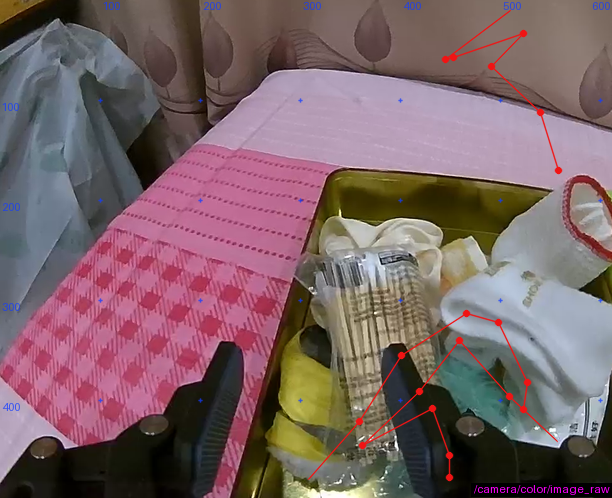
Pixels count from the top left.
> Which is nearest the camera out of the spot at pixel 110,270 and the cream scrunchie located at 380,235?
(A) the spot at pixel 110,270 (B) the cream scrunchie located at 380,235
B
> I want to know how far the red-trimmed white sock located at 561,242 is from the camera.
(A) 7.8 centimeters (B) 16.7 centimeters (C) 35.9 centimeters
B
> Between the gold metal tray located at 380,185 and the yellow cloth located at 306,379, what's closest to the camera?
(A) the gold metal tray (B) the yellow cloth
B
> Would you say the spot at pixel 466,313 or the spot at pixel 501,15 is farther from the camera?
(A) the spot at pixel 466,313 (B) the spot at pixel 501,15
B
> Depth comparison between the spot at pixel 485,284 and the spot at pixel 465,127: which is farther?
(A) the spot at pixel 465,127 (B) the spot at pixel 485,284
A
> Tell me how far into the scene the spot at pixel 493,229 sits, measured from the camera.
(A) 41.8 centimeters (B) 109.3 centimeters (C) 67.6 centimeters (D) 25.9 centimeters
D
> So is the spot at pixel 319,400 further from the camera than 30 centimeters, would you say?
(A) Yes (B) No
B
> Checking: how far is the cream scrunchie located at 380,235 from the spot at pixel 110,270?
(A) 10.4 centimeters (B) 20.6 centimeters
B
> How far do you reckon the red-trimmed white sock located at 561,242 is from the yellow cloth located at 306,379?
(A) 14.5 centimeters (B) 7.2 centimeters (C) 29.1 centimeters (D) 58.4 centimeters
A
